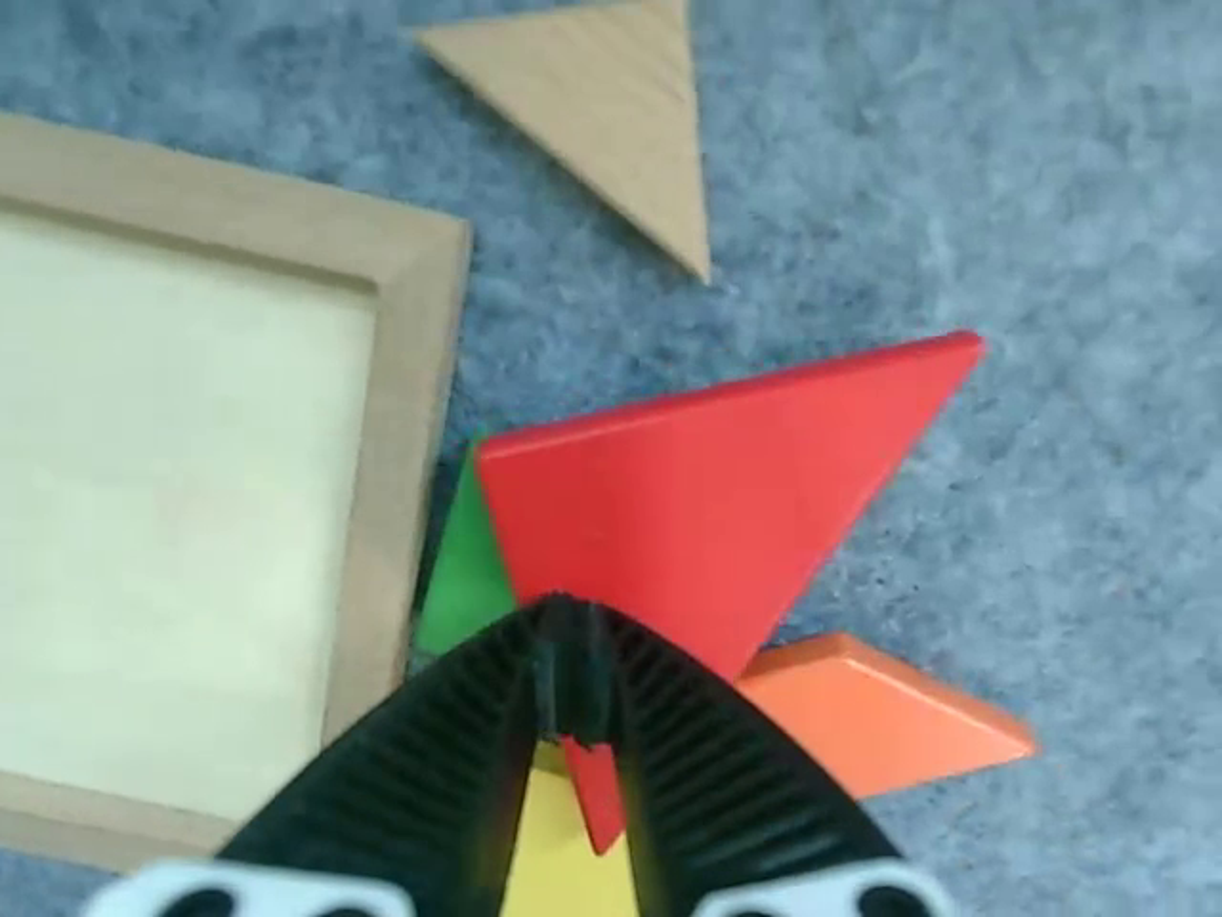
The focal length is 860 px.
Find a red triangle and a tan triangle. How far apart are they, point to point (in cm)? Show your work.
Red triangle: pixel (684, 511), depth ≈ 11.3 cm
Tan triangle: pixel (596, 81), depth ≈ 10.3 cm
Difference in the image plane ≈ 5.3 cm
Depth difference = 11.3 − 10.3 = 1.0 cm
Total distance = √(difference in the image plane² + depth difference²) = √(5.3² + 1.0²) = 5.4 cm
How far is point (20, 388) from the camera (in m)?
0.125
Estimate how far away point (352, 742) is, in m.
0.090
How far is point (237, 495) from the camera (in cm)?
13.0
